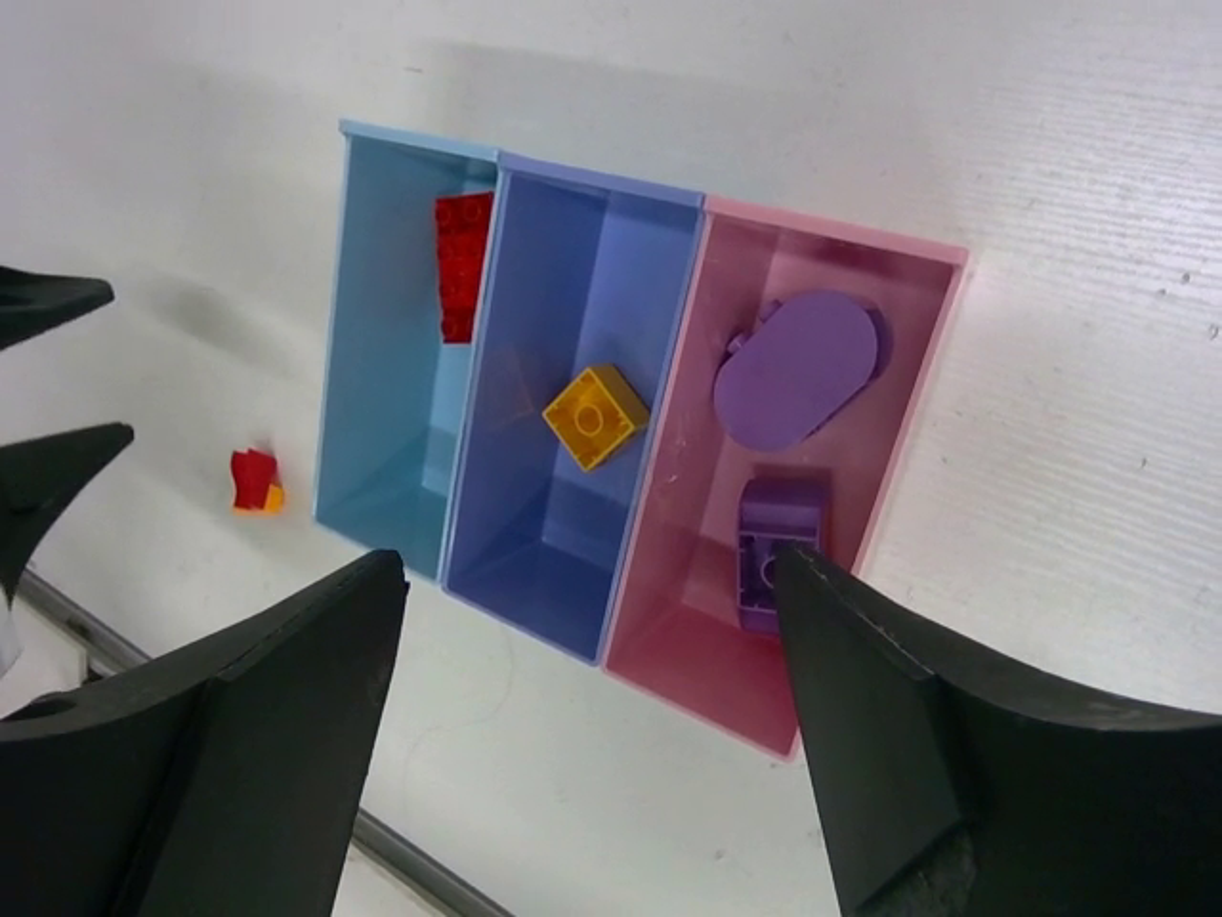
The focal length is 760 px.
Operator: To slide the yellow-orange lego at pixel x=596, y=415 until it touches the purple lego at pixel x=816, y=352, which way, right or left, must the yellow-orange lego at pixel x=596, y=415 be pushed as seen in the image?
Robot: right
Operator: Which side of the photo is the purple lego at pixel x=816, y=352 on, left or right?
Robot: right
